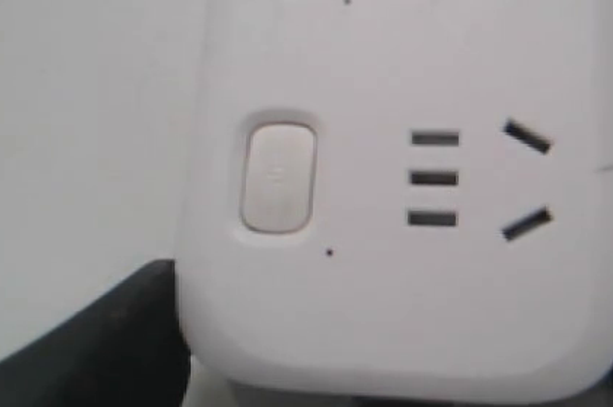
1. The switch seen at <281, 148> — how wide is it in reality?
1.1 cm
